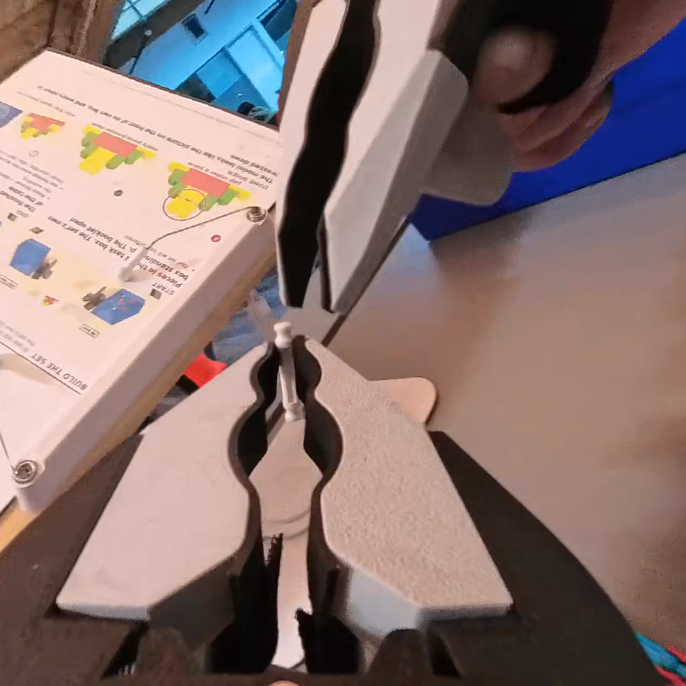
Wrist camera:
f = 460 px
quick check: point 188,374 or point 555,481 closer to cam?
point 555,481
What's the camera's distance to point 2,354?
248 mm
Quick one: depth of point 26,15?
4879 mm
